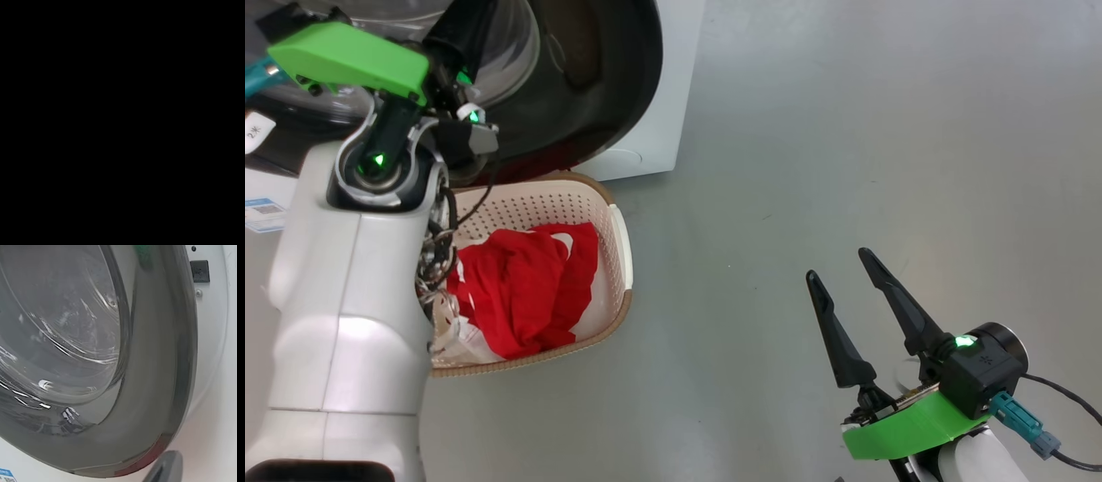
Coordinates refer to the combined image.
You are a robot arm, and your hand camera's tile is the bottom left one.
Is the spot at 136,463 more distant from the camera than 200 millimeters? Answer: Yes
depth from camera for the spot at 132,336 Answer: 360 millimeters
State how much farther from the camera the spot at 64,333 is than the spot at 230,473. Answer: 98 millimeters
